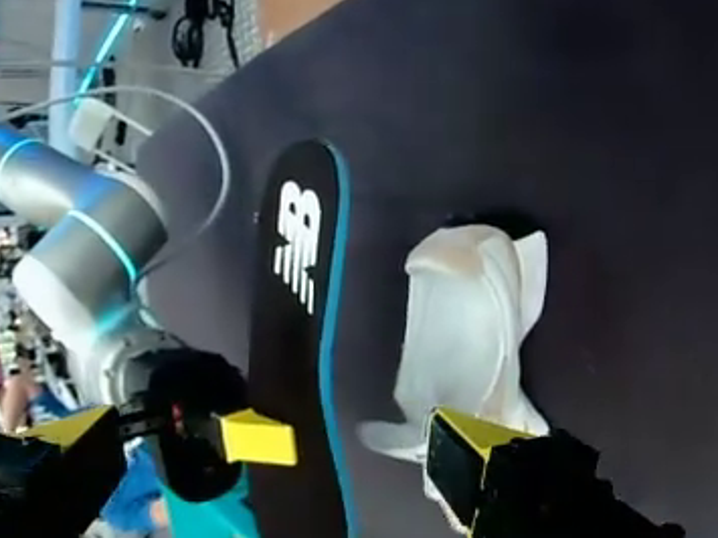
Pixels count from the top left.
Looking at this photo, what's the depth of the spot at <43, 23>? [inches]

101.9 inches.

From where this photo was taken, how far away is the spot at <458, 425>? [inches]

3.8 inches.

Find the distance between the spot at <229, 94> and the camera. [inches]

24.0 inches.

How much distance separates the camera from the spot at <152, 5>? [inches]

94.3 inches.

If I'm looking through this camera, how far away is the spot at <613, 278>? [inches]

11.6 inches.

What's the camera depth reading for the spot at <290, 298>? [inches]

7.9 inches.

